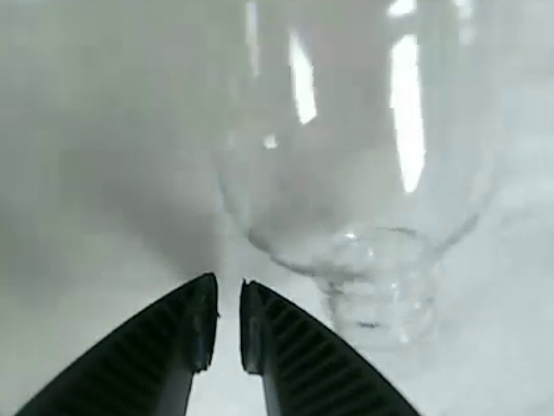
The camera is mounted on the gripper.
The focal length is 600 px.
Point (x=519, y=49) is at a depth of 12 cm.
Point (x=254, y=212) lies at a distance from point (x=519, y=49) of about 6 cm.
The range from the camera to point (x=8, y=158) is 12 cm.
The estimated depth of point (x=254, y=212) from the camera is 13 cm.
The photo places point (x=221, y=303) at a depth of 13 cm.
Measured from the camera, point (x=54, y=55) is 11 cm away.
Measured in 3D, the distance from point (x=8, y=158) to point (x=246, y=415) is 8 cm.
